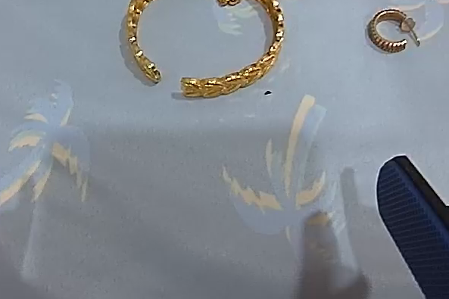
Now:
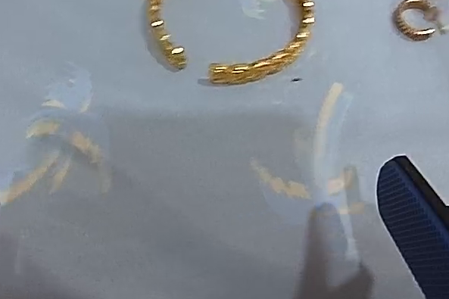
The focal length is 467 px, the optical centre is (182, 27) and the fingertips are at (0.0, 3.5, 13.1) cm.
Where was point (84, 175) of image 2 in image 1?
[63, 185]
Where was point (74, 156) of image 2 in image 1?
[54, 166]
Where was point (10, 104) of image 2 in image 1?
out of view
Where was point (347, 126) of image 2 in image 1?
[320, 138]
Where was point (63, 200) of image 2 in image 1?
[44, 209]
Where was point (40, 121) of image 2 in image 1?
[23, 133]
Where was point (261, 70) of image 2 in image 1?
[233, 84]
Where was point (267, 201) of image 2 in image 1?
[238, 212]
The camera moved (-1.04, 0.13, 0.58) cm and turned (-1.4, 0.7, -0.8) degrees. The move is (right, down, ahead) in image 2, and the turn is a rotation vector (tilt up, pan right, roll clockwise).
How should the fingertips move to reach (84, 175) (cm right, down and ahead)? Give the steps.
Match in image 1: (63, 185)
Lens distortion: too large to triangulate
Estimated depth ≈ 14.1 cm
Right of the camera ≈ -3.1 cm
Down from the camera ≈ 4.7 cm
Offset = (right, down, depth) - fingertips = (-3.1, 4.7, 14.1) - (0.0, 3.5, 13.1) = (-3.1, 1.2, 1.0) cm
If I closed now, would that point be between the fingertips? maybe
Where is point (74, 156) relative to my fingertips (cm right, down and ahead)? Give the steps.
Match in image 1: (54, 166)
Lens distortion: too large to triangulate
Estimated depth ≈ 14.5 cm
Right of the camera ≈ -3.5 cm
Down from the camera ≈ 4.2 cm
Offset = (right, down, depth) - fingertips = (-3.5, 4.2, 14.5) - (0.0, 3.5, 13.1) = (-3.5, 0.7, 1.4) cm
If I closed now, would that point be between the fingertips? maybe
